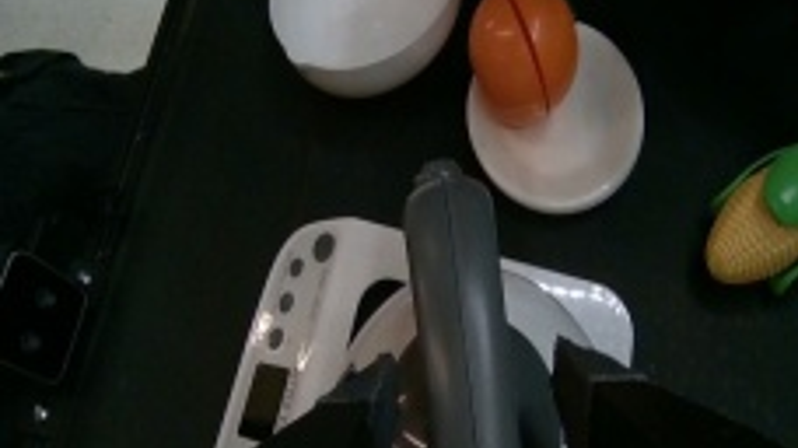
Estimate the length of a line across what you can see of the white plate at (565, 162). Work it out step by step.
Real span ~ 8.6 cm
Edge pixels: (483, 166), (639, 88)
Apparent span = sqrt((639 - 483)**2 + (166 - 88)**2) = 174 px
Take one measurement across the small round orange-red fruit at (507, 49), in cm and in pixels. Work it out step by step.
Real span ~ 5.0 cm
Edge pixels: (470, 49), (575, 49)
Apparent span = 575 - 470 = 105 px
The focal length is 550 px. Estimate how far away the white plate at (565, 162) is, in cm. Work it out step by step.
Distance from the camera = focal length * real span / apparent span = 550 * 8.6 / 174 = 27.2 cm
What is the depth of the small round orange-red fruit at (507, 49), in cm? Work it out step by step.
Distance from the camera = focal length * real span / apparent span = 550 * 5.0 / 105 = 26.2 cm
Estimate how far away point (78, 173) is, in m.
0.319
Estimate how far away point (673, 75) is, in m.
0.299
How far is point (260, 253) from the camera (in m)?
0.294
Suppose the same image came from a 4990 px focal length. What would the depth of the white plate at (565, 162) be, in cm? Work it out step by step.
Distance from the camera = focal length * real span / apparent span = 4990 * 8.6 / 174 = 246.6 cm
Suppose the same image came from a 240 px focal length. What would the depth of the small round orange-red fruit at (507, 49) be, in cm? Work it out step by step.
Distance from the camera = focal length * real span / apparent span = 240 * 5.0 / 105 = 11.4 cm
